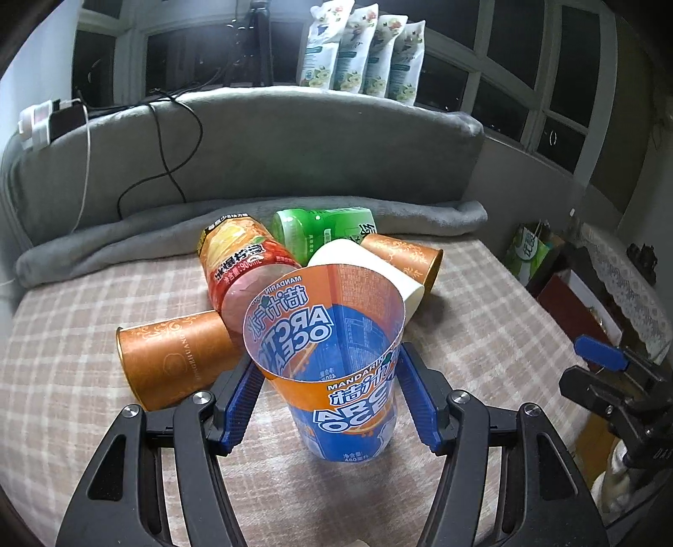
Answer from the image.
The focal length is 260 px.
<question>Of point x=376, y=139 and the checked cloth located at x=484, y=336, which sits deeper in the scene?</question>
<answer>point x=376, y=139</answer>
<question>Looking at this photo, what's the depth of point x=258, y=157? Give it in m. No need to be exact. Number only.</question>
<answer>0.29</answer>
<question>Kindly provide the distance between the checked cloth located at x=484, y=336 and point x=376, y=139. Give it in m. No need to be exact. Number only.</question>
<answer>0.29</answer>
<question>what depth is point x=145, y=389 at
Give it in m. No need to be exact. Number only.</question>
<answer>0.13</answer>
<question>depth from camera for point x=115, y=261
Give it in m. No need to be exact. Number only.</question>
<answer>0.26</answer>
